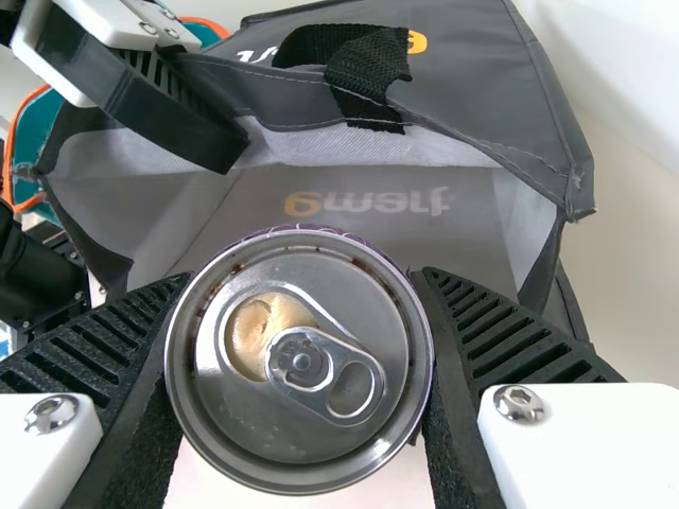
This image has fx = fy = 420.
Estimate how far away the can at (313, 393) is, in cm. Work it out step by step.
Actual size ≈ 5.4 cm
Edge pixels: (244, 238), (353, 482)
Apparent size = √((353 - 244)² + (482 - 238)²) = 267 px
Distance = focal length · actual size / apparent size = 420 · 5.4 / 267 = 8.5 cm
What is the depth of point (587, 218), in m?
0.393
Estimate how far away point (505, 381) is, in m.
0.076
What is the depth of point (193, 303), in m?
0.088
